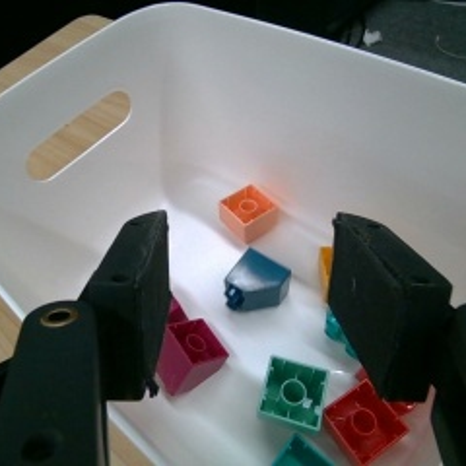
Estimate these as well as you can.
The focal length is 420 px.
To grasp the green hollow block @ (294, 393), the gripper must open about 0.03 m.
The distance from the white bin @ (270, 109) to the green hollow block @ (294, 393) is 0.17 m.
